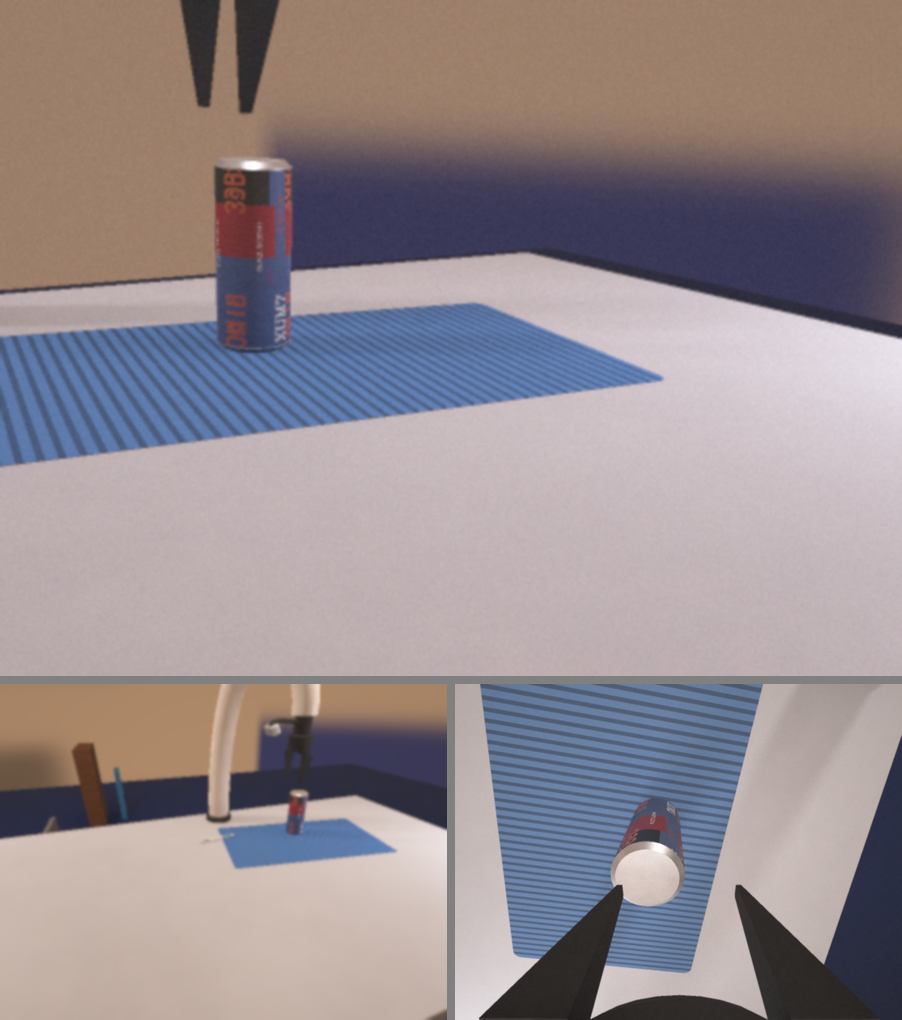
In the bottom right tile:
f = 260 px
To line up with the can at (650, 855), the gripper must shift left.
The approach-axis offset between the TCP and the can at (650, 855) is 3 centimeters.
